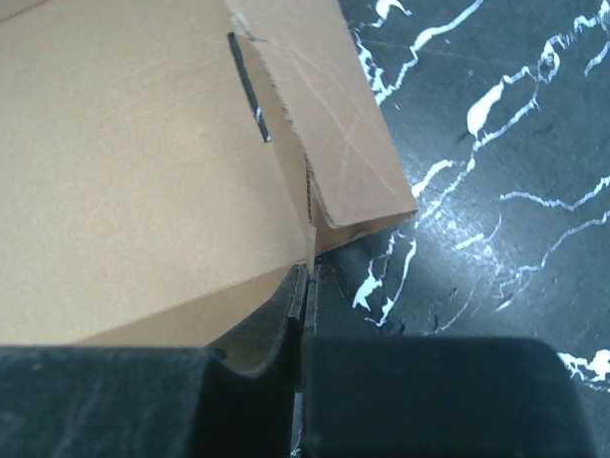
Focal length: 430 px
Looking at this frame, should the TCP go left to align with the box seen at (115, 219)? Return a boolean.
True
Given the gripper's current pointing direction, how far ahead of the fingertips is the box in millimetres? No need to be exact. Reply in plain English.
Approximately 64 millimetres.
